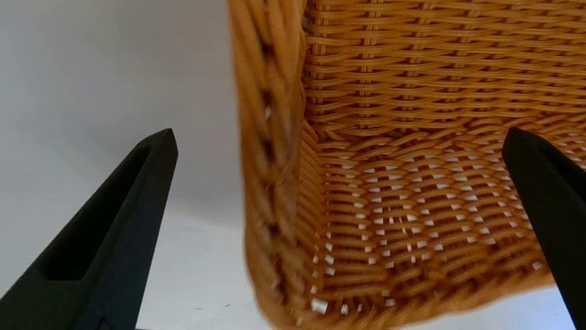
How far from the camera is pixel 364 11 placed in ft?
0.55

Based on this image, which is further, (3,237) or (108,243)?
(3,237)

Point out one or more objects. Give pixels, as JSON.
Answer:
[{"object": "basket", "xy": [268, 81]}]

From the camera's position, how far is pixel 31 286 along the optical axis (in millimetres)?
73

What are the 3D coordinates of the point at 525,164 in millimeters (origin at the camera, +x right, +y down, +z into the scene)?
(60, 0, 109)

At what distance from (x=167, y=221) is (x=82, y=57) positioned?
0.09m

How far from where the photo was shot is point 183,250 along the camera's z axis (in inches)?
8.86

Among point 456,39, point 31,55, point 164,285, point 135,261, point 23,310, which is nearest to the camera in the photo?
point 23,310

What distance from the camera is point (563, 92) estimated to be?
0.672ft

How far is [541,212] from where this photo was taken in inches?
3.99

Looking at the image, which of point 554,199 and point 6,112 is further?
point 6,112

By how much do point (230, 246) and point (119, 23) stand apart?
123mm

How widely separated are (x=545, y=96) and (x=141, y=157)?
18.9cm

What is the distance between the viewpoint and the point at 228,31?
17.4 centimetres

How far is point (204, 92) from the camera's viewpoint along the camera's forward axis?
185mm

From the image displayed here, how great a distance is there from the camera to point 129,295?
90 mm

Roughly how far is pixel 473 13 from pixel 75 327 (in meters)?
0.17

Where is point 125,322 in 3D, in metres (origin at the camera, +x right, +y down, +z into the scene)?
(-0.033, 0.031, 0.087)
